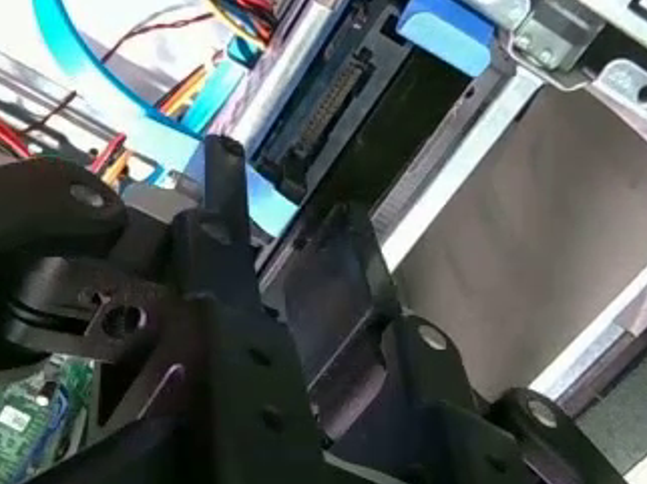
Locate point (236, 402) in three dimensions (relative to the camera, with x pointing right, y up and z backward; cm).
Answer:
(-0.9, -1.7, -8.2)

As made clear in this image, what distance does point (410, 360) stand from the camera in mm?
118

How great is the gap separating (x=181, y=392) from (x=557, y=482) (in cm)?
5.7

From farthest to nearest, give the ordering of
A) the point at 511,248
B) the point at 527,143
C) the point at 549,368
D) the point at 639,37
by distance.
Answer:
the point at 527,143, the point at 511,248, the point at 549,368, the point at 639,37

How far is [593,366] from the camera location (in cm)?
16.8

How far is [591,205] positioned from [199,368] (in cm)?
16.2

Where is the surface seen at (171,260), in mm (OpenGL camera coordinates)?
(-22, -3, -113)

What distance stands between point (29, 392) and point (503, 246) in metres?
0.223

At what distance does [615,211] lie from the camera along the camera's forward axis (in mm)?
204

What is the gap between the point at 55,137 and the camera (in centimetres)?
31.5

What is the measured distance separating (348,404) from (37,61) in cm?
23.2

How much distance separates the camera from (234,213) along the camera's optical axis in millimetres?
126

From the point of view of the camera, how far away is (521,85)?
0.154 m

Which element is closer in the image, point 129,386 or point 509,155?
point 129,386

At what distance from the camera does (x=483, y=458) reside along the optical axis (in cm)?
9.6

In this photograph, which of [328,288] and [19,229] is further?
[328,288]

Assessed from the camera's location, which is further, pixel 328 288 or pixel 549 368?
pixel 549 368

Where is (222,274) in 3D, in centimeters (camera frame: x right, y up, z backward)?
(-1.4, -0.4, -10.9)

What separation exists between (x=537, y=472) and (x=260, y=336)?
4.8 cm

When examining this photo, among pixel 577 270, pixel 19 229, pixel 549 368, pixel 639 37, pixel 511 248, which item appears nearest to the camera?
pixel 19 229

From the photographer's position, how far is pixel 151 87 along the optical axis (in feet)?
1.014

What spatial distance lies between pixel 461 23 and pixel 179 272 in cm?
6.9

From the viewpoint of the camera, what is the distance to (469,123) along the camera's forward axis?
6.24 inches
